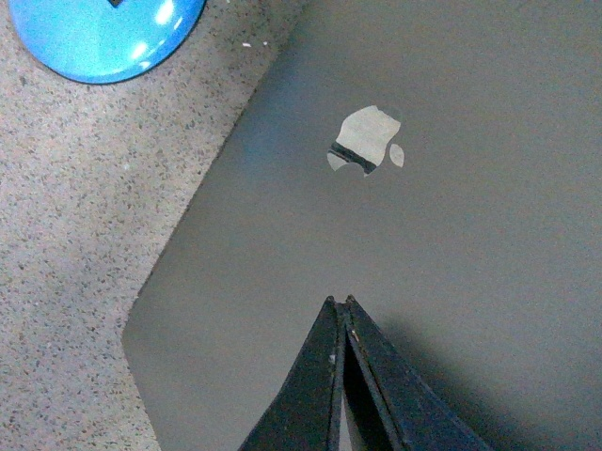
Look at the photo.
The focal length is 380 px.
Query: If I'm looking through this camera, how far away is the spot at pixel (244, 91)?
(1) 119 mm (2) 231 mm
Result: (2)
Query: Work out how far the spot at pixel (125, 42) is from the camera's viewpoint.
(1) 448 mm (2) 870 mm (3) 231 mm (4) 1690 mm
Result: (3)
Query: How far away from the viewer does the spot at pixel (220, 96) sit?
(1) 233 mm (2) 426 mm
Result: (1)
